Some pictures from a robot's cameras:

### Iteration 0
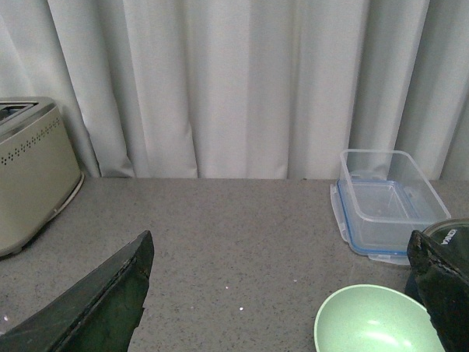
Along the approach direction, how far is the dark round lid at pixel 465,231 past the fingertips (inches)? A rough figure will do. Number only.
8

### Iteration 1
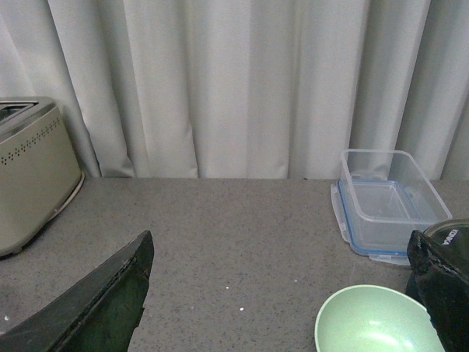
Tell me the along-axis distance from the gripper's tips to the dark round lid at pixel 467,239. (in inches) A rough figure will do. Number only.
8
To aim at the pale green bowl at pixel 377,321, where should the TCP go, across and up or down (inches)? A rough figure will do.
5 to the right, 10 down

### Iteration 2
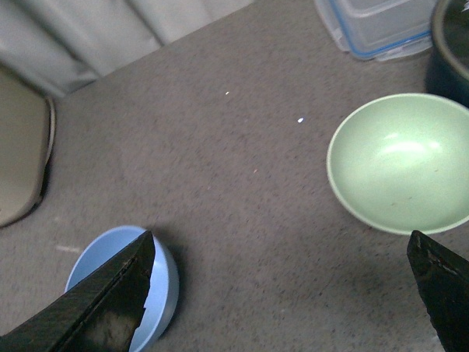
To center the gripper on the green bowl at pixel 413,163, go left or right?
right
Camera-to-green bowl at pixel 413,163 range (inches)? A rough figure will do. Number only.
12
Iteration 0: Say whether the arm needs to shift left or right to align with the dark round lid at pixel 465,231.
right
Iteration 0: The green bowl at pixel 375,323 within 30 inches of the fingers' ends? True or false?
True
